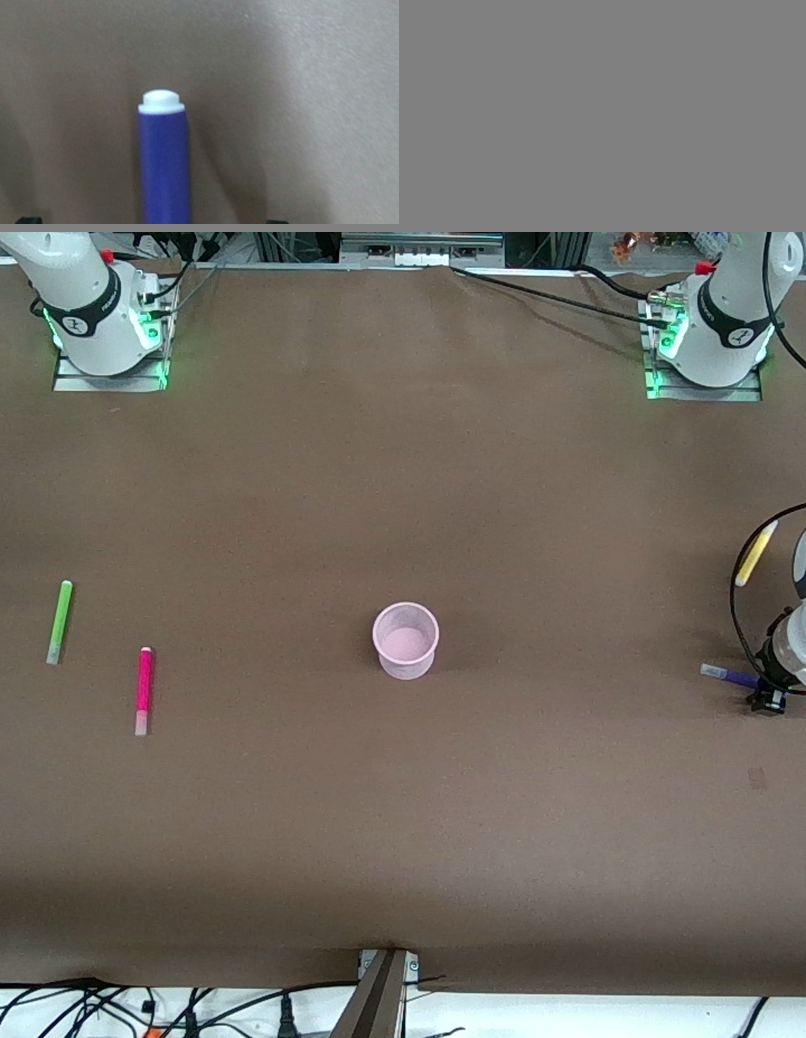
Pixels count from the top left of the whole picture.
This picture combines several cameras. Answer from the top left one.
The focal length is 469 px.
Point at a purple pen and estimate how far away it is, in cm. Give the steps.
Pixel: (165, 219)
Opposite edges: (143, 218), (190, 216)
Span in pixels = sqrt((190 - 143)^2 + (218 - 216)^2) = 47 px
True span ≈ 1.5 cm
Depth = focal length * true span / span in pixels = 469 * 1.5 / 47 = 15.0 cm
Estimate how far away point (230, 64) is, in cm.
15.3
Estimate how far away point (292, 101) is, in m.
0.15
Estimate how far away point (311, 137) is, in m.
0.15
